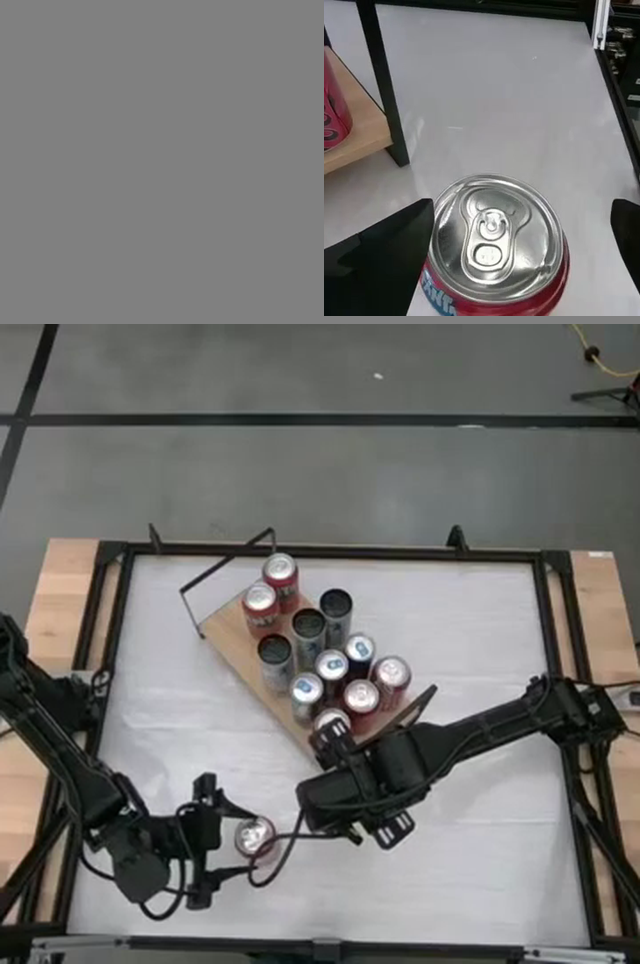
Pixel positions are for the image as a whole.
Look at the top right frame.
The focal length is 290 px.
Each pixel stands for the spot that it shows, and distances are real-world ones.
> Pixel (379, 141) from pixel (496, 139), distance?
Around 12.7 centimetres
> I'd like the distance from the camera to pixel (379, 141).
Around 25.7 centimetres
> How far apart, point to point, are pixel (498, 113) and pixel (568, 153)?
Around 10.1 centimetres
